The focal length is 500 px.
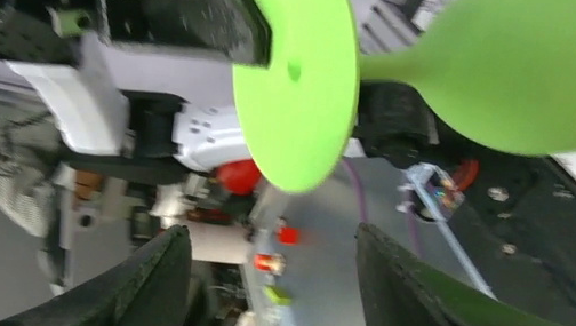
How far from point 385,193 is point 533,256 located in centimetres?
22.9

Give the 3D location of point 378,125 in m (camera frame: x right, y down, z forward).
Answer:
(0.085, -0.035, 0.470)

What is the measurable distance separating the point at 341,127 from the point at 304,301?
2.295 feet

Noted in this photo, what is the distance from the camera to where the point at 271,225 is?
94.5 centimetres

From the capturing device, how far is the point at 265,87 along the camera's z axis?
0.529ft

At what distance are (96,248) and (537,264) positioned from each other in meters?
2.276

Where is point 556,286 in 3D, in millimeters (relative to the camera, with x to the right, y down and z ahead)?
(230, 106, 426)

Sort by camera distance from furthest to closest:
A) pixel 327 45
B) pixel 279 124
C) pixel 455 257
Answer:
pixel 455 257 → pixel 279 124 → pixel 327 45

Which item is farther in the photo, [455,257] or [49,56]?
[455,257]

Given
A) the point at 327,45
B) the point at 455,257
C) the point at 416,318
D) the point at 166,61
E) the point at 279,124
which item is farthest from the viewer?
the point at 166,61

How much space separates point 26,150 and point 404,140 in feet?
2.096

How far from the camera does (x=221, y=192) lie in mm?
1281

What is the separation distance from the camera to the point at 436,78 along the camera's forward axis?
6.82 inches

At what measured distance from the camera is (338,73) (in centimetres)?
12.5

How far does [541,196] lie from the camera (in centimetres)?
45.7

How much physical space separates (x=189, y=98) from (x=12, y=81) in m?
0.259

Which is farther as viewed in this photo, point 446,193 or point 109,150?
point 446,193

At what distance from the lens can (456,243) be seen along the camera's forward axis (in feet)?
1.750

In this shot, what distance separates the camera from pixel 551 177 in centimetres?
45.1

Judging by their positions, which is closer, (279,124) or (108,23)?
(279,124)

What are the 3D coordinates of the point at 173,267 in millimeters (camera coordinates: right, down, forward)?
(-29, 26, 123)

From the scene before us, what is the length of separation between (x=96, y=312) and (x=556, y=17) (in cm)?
16.7

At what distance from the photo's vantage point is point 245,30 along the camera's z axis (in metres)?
0.156
